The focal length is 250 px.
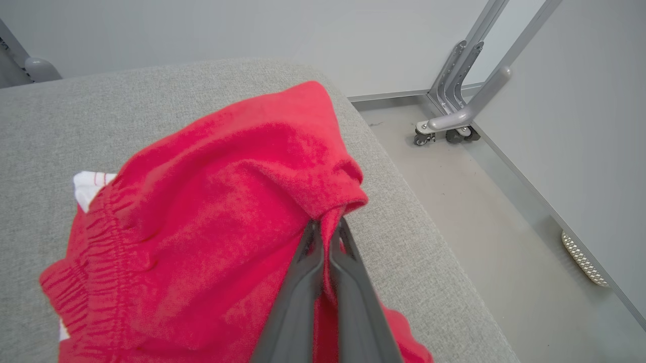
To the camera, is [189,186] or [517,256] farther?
[517,256]

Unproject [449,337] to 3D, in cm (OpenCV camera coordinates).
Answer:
(8.5, 9.1, 16.3)

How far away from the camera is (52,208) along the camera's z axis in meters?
0.153

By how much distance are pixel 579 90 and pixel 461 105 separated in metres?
0.336

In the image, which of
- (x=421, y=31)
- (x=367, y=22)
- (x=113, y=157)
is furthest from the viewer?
(x=421, y=31)

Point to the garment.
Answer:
(202, 227)

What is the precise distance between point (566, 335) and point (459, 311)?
64.7cm

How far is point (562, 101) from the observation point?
0.535 meters

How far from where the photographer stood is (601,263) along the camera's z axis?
53.3cm

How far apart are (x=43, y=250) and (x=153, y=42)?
1.520ft

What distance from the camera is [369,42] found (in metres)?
0.602

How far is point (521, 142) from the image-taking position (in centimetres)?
63.4

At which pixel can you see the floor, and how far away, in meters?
[479,211], 0.686 meters

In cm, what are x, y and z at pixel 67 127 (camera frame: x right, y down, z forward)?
(-20.5, -5.9, 19.3)

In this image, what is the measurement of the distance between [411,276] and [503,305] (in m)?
0.545

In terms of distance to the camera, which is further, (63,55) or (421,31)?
(421,31)

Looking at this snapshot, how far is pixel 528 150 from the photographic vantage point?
2.045 feet

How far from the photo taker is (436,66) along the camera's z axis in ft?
2.454

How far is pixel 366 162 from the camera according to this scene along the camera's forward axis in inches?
9.14
